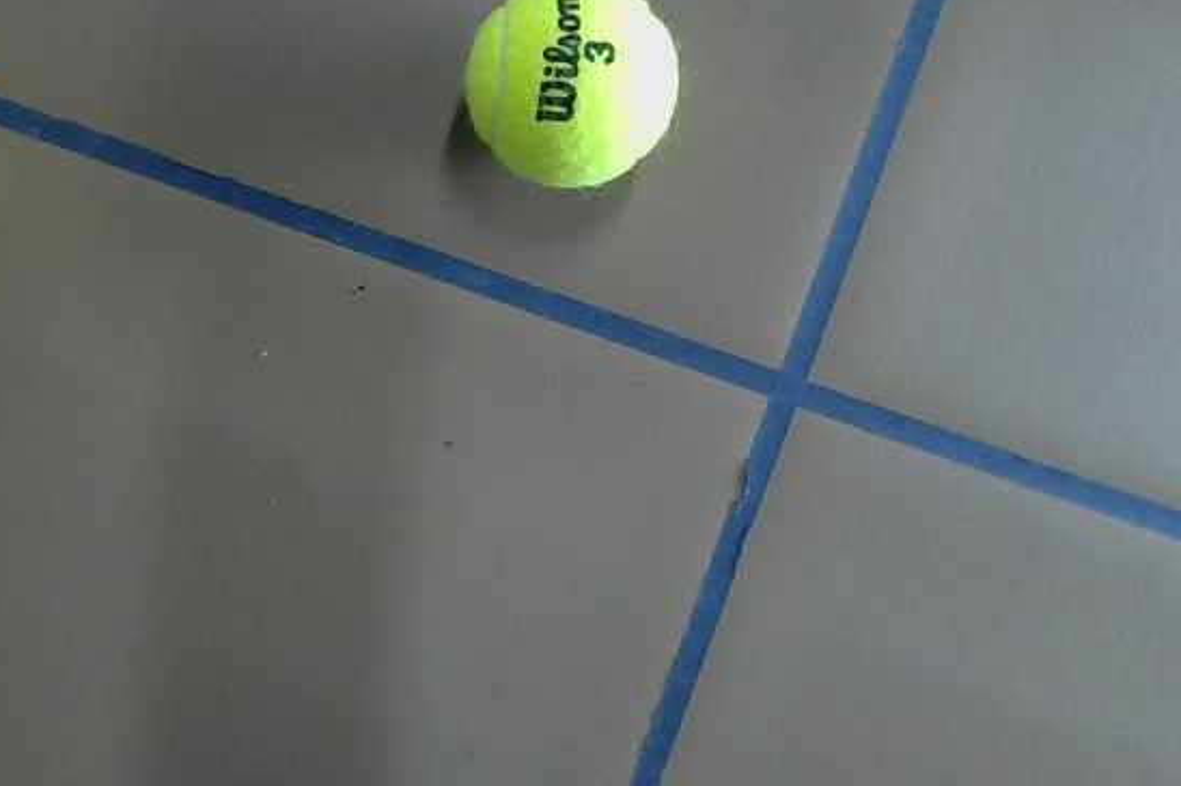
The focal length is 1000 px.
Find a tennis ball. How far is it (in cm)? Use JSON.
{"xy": [570, 63], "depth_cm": 29.5}
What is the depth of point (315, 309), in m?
0.361
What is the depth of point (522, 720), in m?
0.363
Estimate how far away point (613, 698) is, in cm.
36.2
